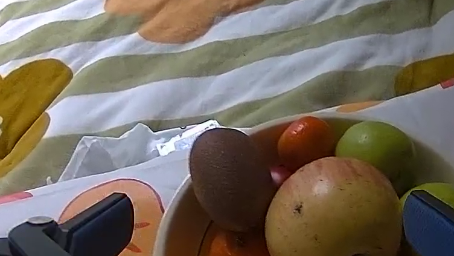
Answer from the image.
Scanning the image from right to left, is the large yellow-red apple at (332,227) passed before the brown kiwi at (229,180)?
yes

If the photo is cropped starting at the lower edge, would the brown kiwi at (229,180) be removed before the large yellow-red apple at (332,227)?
no

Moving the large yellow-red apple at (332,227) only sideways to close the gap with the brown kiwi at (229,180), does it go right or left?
left

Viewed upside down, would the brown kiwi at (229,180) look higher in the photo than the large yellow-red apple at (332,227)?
no

